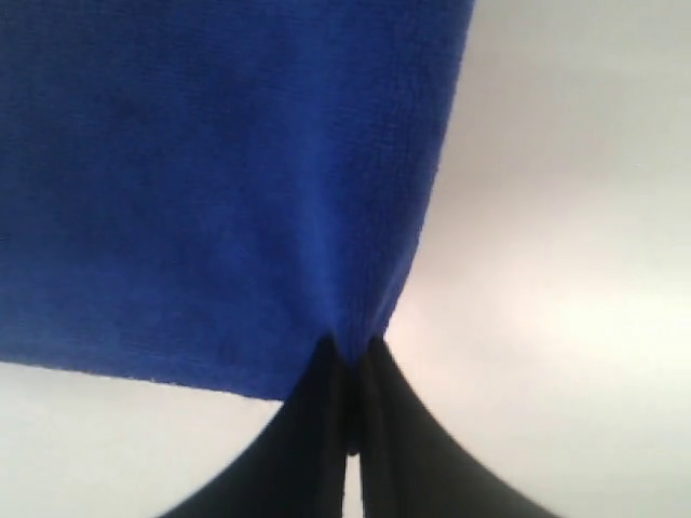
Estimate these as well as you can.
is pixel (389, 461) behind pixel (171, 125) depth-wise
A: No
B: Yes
A: No
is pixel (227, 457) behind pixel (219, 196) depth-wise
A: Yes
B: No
A: Yes
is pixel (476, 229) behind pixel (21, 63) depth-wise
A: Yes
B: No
A: Yes
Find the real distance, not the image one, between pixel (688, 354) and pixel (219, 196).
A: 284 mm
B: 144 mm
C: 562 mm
B: 144 mm
